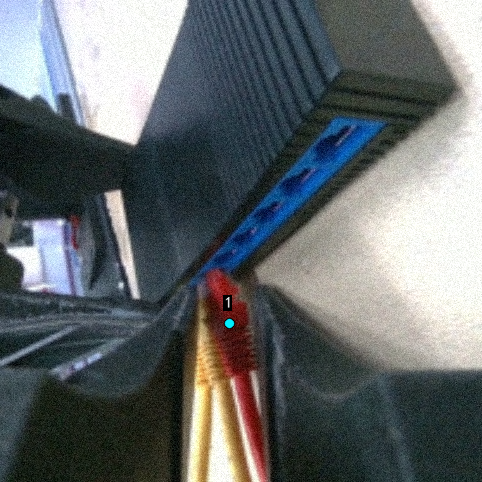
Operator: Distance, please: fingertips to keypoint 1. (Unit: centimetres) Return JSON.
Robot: {"result_cm": 0.7}
